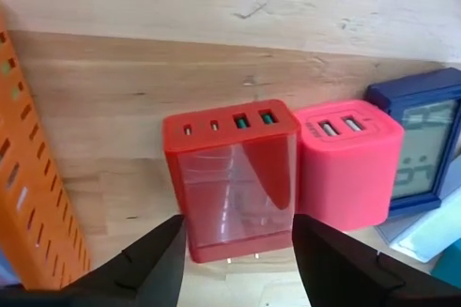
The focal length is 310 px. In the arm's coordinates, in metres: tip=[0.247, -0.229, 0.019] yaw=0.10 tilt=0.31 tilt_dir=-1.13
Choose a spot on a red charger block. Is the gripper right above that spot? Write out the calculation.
Red charger block: pixel (230, 174)
Spot straight below the gripper: (240, 219)
Offset right in the image ≈ -0.003 m
Offset up in the image ≈ 0.019 m
Image right, in the arm's axes = (cos(yaw), sin(yaw)) = (cos(0.10), sin(0.10)) = (0.995, 0.100)
Image up, in the arm's axes = (-sin(yaw), cos(yaw)) = (-0.100, 0.995)
Move = offset right × image right + offset up × image up = -0.003 × (0.995, 0.100) + 0.019 × (-0.100, 0.995) = (-0.005, 0.019) m
New position = tip + move = (0.247, -0.229) + (-0.005, 0.019) = (0.242, -0.210) m
Distance to move = √((-0.005)² + 0.019²) = 0.01965 m
Lined up (within 0.02 m)? 0.01965 < 0.02, so yes
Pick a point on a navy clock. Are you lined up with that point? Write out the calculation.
Navy clock: pixel (427, 141)
Spot straight below the gripper: (240, 219)
Offset right in the image ≈ 0.077 m
Offset up in the image ≈ 0.018 m
Image right, in the arm's axes = (cos(yaw), sin(yaw)) = (cos(0.10), sin(0.10)) = (0.995, 0.100)
Image up, in the arm's axes = (-sin(yaw), cos(yaw)) = (-0.100, 0.995)
Move = offset right × image right + offset up × image up = 0.077 × (0.995, 0.100) + 0.018 × (-0.100, 0.995) = (0.075, 0.026) m
New position = tip + move = (0.247, -0.229) + (0.075, 0.026) = (0.322, -0.203) m
Distance to move = √(0.075² + 0.026²) = 0.079 m
Lined up (within 0.02 m)? 0.079 ≥ 0.02, so no
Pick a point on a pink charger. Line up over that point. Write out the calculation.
Pink charger: pixel (347, 164)
Spot straight below the gripper: (240, 219)
Offset right in the image ≈ 0.034 m
Offset up in the image ≈ 0.024 m
Image right, in the arm's axes = (cos(yaw), sin(yaw)) = (cos(0.10), sin(0.10)) = (0.995, 0.100)
Image up, in the arm's axes = (-sin(yaw), cos(yaw)) = (-0.100, 0.995)
Move = offset right × image right + offset up × image up = 0.034 × (0.995, 0.100) + 0.024 × (-0.100, 0.995) = (0.031, 0.027) m
New position = tip + move = (0.247, -0.229) + (0.031, 0.027) = (0.278, -0.202) m
Distance to move = √(0.031² + 0.027²) = 0.041 m
Lined up before moving (within 0.02 m)? 0.041 ≥ 0.02, so no
